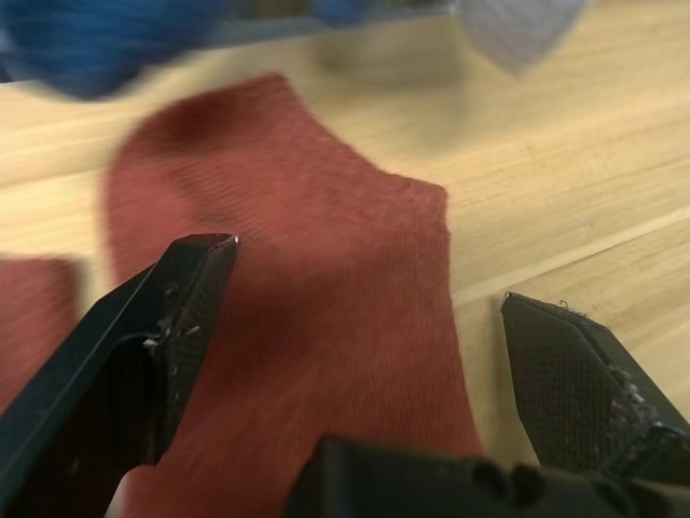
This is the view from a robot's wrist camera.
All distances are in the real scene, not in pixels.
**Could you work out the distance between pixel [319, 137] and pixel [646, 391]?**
approximately 100 millimeters

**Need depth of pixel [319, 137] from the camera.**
approximately 127 millimeters

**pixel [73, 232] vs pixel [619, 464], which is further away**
pixel [73, 232]

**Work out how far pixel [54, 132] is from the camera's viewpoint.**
approximately 117 millimeters

